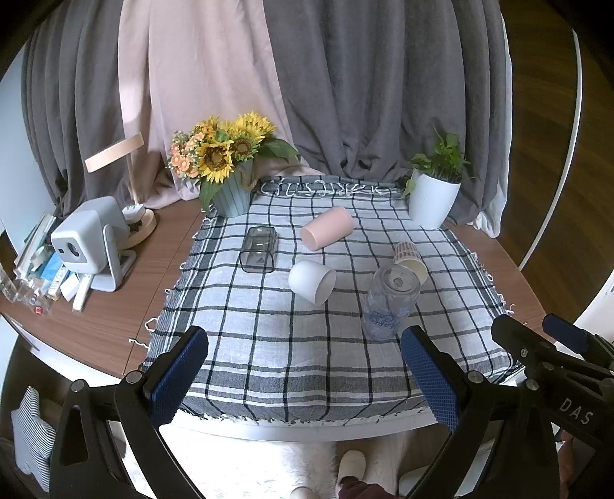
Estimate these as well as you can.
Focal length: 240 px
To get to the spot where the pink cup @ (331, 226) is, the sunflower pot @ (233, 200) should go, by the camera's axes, 244 millimeters right, 86 millimeters down and 89 millimeters back.
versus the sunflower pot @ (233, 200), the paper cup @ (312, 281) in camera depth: closer
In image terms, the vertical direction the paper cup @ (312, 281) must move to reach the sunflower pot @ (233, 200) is up.
